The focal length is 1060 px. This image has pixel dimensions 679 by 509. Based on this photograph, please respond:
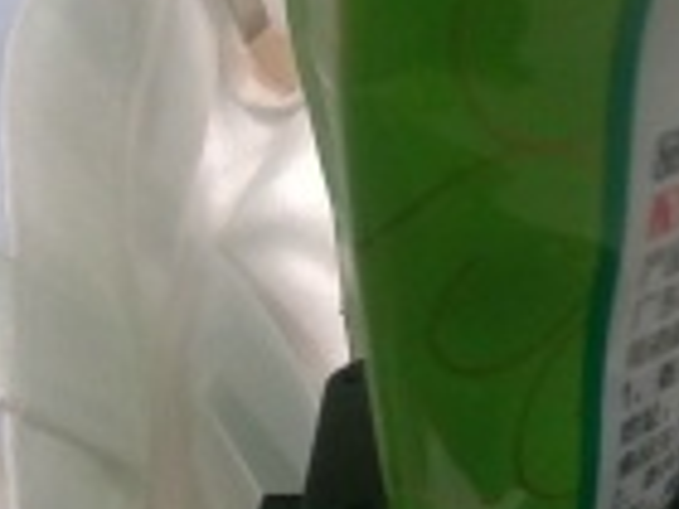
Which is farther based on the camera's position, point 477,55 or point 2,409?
point 2,409

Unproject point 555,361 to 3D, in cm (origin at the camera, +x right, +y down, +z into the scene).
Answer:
(1.2, 0.6, 6.0)

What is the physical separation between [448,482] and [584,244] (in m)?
0.018

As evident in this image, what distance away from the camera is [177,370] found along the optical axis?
0.182 meters

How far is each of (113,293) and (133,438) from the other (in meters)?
0.026

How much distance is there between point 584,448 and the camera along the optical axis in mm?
64

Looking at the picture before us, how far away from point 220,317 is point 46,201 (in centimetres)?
4.3

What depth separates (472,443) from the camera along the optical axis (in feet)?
0.205

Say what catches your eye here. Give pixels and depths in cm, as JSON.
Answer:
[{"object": "packet", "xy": [506, 283], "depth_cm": 5.7}]

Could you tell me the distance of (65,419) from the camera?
0.146m

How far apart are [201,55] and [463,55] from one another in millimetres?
188

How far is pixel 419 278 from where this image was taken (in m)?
0.057

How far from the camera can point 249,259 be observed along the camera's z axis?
217 millimetres

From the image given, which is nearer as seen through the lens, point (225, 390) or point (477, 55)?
point (477, 55)

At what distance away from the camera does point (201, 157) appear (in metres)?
0.229

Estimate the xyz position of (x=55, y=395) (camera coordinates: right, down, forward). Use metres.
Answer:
(-0.038, 0.019, 0.146)

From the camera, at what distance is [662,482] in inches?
2.81

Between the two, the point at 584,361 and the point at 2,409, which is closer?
the point at 584,361
